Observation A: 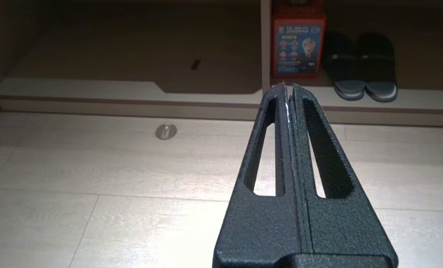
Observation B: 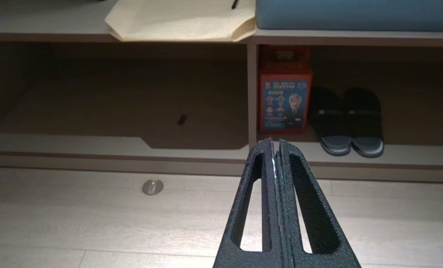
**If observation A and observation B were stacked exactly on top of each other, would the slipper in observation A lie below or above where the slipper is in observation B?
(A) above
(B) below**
A

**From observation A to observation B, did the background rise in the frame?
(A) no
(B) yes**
A

